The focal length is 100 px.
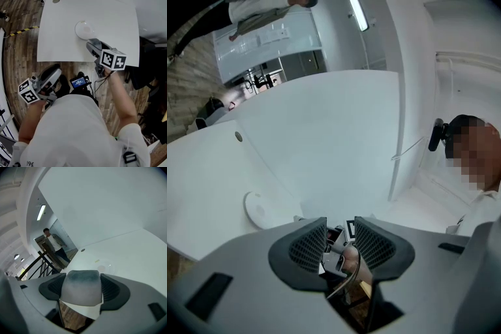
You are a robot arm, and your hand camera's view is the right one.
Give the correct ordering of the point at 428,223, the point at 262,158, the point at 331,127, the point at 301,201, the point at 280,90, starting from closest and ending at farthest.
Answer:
the point at 280,90 → the point at 262,158 → the point at 331,127 → the point at 301,201 → the point at 428,223

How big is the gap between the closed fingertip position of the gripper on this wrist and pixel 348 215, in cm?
157.1

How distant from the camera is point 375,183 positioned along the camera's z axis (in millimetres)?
1383

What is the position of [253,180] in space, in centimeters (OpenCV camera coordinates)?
(-38.6, 6.2, 40.6)

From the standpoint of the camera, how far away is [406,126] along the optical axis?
39.97 inches

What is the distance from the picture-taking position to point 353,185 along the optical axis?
115.5 cm

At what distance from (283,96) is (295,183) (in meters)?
0.639

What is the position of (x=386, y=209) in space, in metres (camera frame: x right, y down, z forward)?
(1.224, 1.018, 2.017)

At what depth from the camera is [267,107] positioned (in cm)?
48.0

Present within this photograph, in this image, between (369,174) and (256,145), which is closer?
(256,145)

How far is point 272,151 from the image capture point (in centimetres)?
61.7

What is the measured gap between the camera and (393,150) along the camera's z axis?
120.7 centimetres

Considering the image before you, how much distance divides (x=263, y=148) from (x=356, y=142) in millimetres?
740

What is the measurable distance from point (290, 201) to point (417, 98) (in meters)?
1.899

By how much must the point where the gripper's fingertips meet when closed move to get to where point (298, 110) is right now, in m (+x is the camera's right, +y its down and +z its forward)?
(-0.254, -0.412, 0.458)

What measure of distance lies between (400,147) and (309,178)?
1251 millimetres

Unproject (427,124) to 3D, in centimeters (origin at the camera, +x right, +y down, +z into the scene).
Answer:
(167.5, -79.8, 126.5)

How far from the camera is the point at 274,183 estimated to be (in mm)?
626

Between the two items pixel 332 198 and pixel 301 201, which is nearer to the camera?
pixel 301 201

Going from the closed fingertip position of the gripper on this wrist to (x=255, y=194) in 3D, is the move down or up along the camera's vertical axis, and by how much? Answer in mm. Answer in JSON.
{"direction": "down", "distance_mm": 62}

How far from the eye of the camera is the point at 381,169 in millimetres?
1274

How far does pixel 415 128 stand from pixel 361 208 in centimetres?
156.9

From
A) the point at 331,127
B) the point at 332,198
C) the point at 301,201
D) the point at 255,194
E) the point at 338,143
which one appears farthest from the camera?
the point at 332,198

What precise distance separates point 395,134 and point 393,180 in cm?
91.5

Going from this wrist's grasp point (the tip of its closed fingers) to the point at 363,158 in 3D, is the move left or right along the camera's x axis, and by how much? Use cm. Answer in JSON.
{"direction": "right", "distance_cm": 29.9}

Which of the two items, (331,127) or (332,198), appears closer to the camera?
(331,127)

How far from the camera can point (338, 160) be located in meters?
0.887
